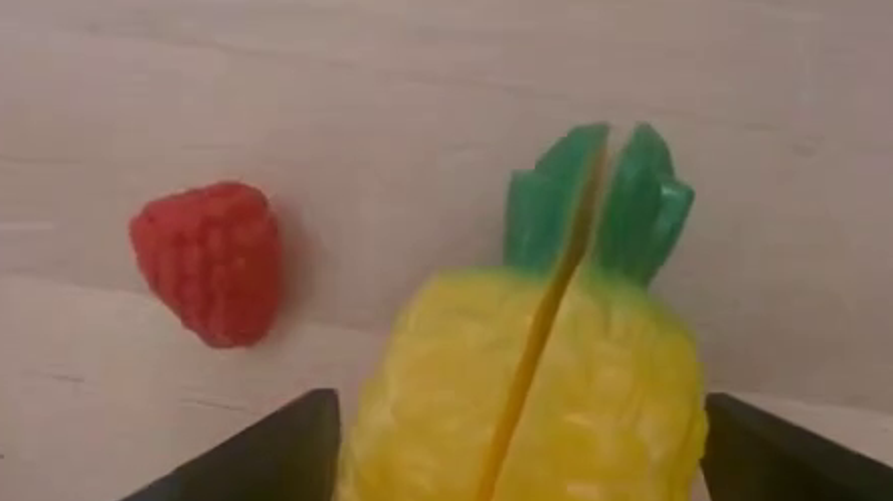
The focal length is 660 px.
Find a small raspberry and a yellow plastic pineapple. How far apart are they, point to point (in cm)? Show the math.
Small raspberry: at (210, 260), depth ≈ 10.5 cm
Yellow plastic pineapple: at (521, 457), depth ≈ 8.1 cm
Difference across the image ≈ 5.5 cm
Depth difference = 10.5 − 8.1 = 2.4 cm
Distance = √(difference across the image² + depth difference²) = √(5.5² + 2.4²) = 6.0 cm
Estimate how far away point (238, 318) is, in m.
0.112
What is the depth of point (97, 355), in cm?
12.2
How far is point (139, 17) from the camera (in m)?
0.121
